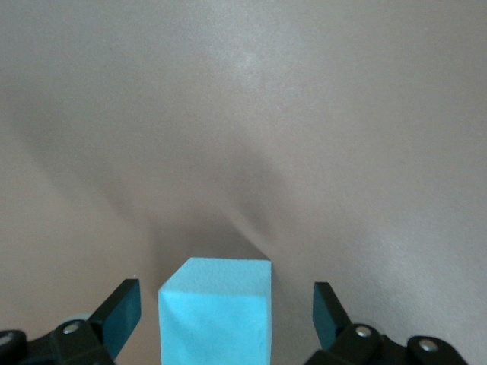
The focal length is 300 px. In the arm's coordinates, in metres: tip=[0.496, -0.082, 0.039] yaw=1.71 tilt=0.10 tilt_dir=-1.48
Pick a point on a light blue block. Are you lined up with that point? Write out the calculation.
Light blue block: at (215, 300)
Where the gripper would land: (227, 297)
Offset right in the picture ≈ -0.005 m
Offset up in the picture ≈ 0.004 m
Picture right, in the arm's axes = (cos(yaw), sin(yaw)) = (cos(1.71), sin(1.71)) = (-0.139, 0.990)
Picture up, in the arm's axes = (-sin(yaw), cos(yaw)) = (-0.990, -0.139)
Move = offset right · picture right + offset up · picture up = -0.005 · (-0.139, 0.990) + 0.004 · (-0.990, -0.139) = (-0.003, -0.006) m
Goal = tip + move = (0.496, -0.082) + (-0.003, -0.006) = (0.493, -0.088) m
Length of the move = √((-0.003)² + (-0.006)²) = 0.007 m
Lined up (within 0.02 m)? 0.007 < 0.02, so yes
